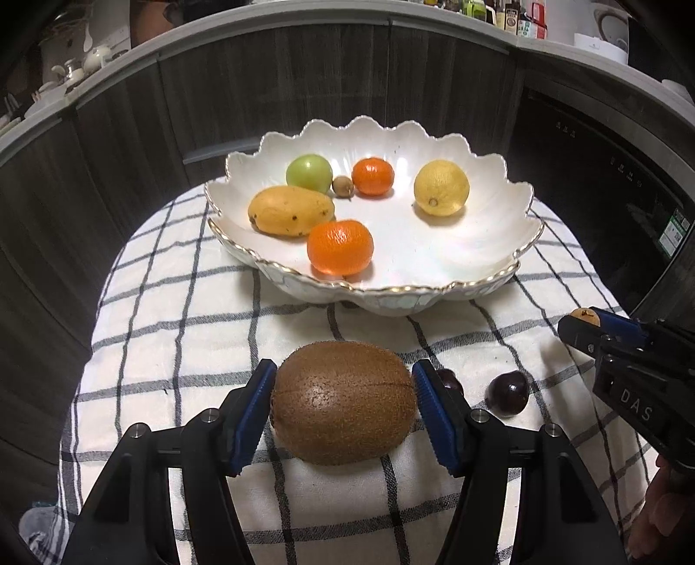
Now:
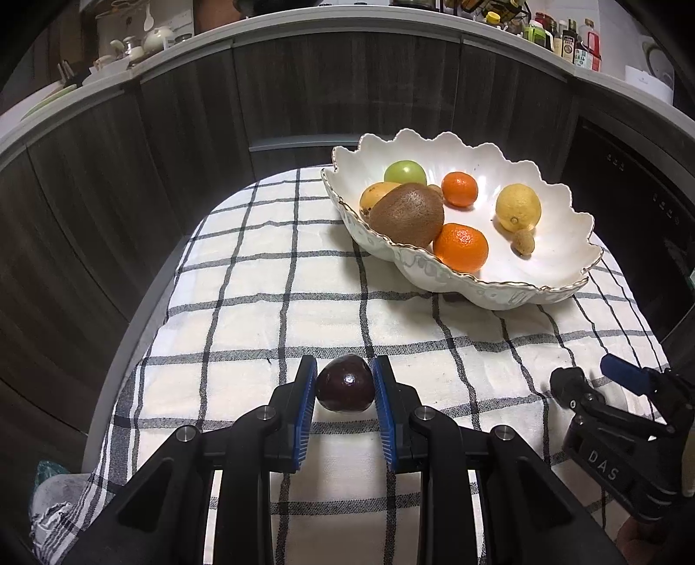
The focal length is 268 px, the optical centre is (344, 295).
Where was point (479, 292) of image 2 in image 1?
[363, 300]
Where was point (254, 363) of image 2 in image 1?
[155, 395]
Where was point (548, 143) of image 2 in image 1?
[492, 117]
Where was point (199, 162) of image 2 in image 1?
[137, 181]
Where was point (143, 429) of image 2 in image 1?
[81, 462]
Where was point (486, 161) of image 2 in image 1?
[406, 141]
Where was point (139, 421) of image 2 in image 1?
[77, 455]
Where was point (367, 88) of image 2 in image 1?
[293, 83]
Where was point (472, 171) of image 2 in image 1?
[392, 153]
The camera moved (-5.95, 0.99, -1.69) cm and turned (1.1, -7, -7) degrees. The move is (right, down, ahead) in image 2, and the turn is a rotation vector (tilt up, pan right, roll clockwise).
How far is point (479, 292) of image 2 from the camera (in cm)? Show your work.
Match in image 1: (363, 300)
Lens distortion: too large to triangulate
Depth by eye ~ 15.3 cm
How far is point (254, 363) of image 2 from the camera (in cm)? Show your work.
Match in image 1: (155, 395)
Lens distortion: too large to triangulate
Depth by eye ~ 17.4 cm
